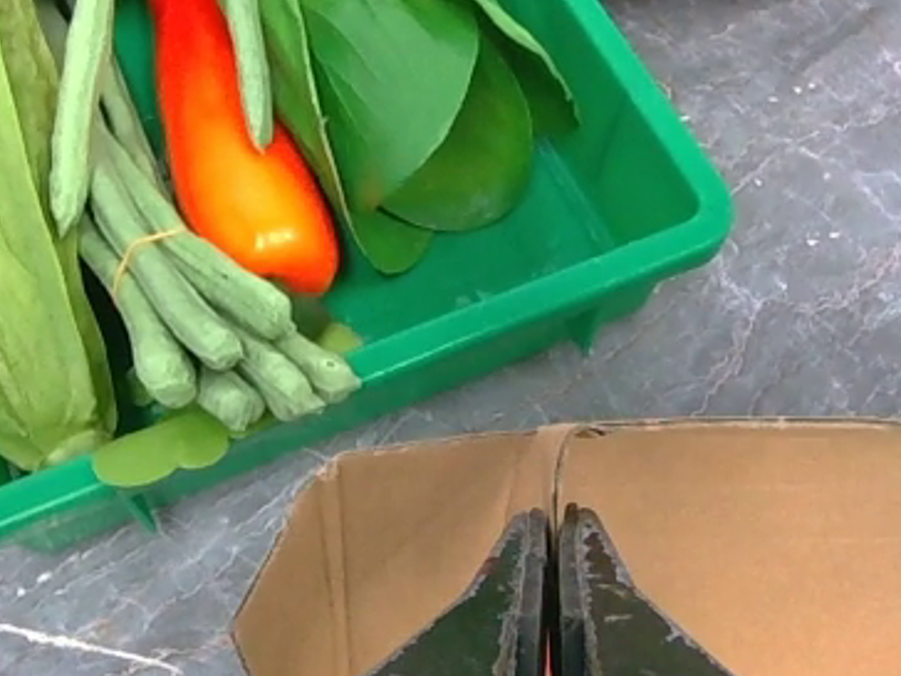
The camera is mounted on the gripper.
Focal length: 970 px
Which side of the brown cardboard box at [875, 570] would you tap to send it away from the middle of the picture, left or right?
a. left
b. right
a.
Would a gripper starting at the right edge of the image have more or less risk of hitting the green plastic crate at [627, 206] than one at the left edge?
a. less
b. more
b.
